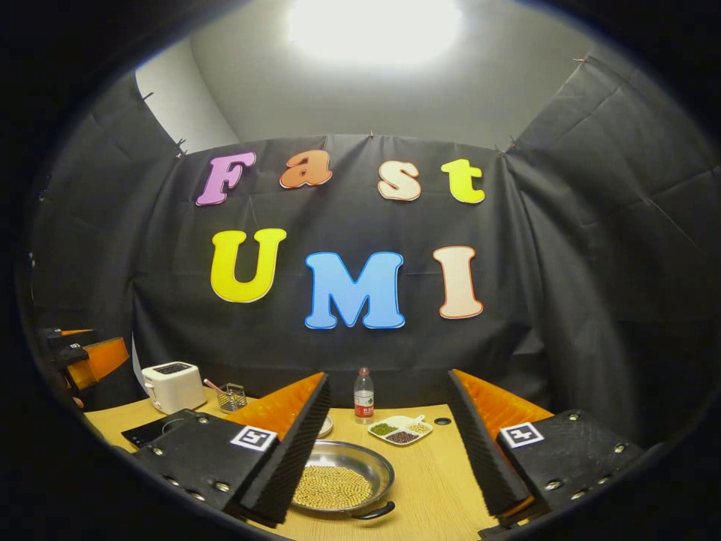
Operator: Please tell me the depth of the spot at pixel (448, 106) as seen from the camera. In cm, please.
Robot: 171.4 cm
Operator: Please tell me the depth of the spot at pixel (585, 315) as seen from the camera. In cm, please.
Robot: 51.7 cm
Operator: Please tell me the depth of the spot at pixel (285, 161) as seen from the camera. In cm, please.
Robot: 99.3 cm
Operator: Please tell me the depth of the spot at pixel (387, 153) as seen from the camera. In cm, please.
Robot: 100.6 cm
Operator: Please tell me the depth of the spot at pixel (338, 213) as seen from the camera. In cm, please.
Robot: 91.8 cm
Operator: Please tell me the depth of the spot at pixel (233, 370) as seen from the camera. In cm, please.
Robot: 76.0 cm
